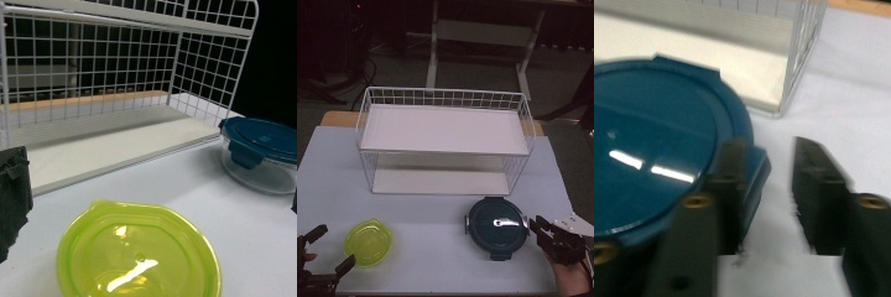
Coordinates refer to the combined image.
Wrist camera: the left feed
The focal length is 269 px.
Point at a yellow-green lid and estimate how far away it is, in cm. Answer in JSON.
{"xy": [138, 251], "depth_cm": 18.5}
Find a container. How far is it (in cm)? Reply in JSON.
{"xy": [271, 151], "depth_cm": 34.4}
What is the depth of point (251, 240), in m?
0.285
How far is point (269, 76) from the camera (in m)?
1.212
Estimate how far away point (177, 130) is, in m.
0.492
